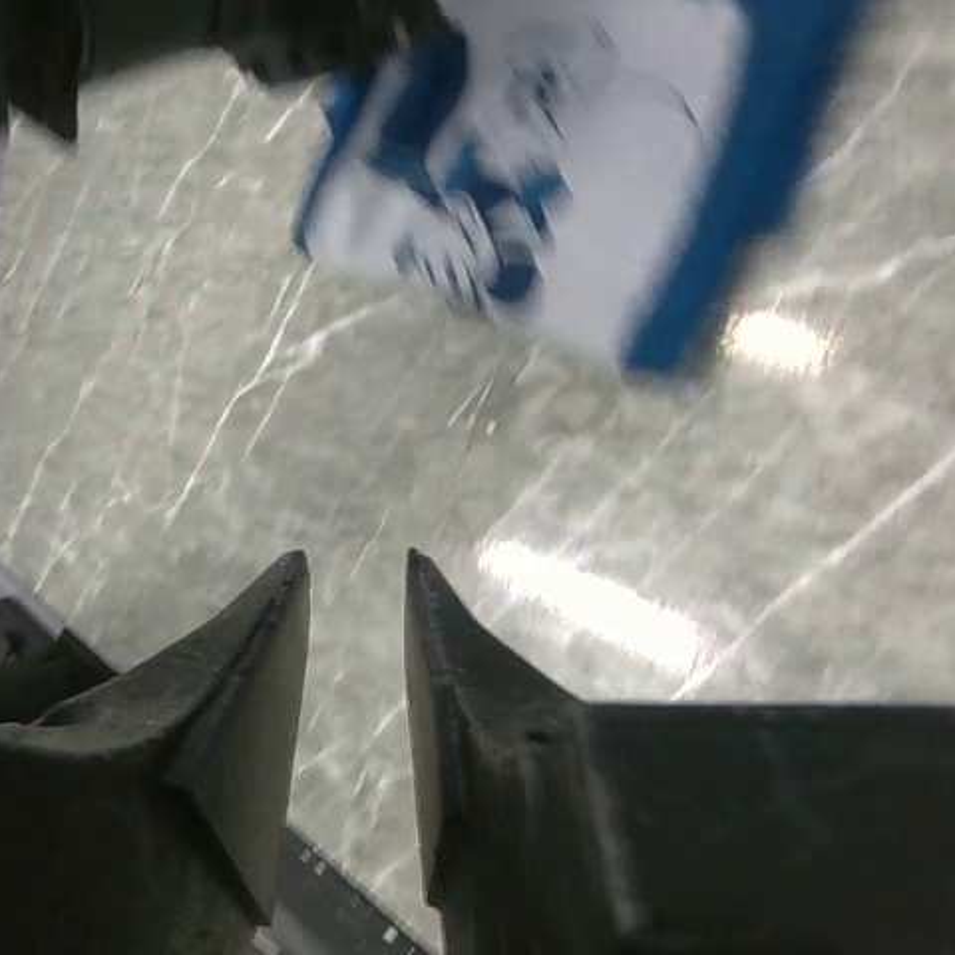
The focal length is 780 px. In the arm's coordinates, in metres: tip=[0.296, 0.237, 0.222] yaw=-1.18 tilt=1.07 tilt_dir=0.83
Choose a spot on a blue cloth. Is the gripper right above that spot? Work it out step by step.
Blue cloth: pixel (796, 40)
Where the gripper would land: (694, 534)
Gap right in the picture ≈ 0.045 m
Gap up in the picture ≈ 0.177 m
Picture right, in the arm's axes = (cos(yaw), sin(yaw)) = (cos(-1.18), sin(-1.18)) = (0.381, -0.925)
Picture up, in the arm's axes = (-sin(yaw), cos(yaw)) = (0.925, 0.381)
Move = gap right × picture right + gap up × picture up = 0.045 × (0.381, -0.925) + 0.177 × (0.925, 0.381) = (0.181, 0.026) m
Target = tip + move = (0.296, 0.237) + (0.181, 0.026) = (0.477, 0.263) m
Distance to move = √(0.181² + 0.026²) = 0.183 m
Lined up (within 0.02 m)? 0.183 ≥ 0.02, so no
